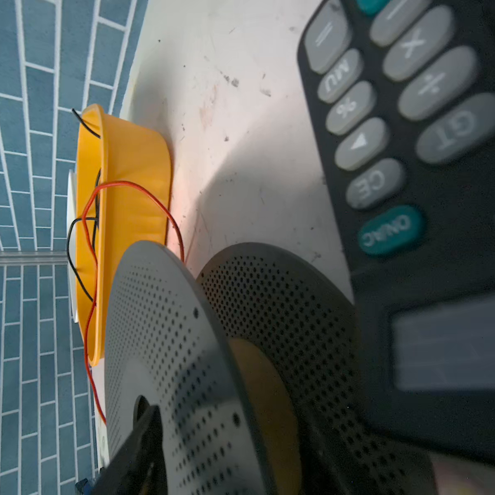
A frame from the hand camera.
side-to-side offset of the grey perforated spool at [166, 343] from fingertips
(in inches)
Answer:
Left by 0.9 in
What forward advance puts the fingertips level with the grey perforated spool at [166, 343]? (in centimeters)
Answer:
Approximately 2.0 cm
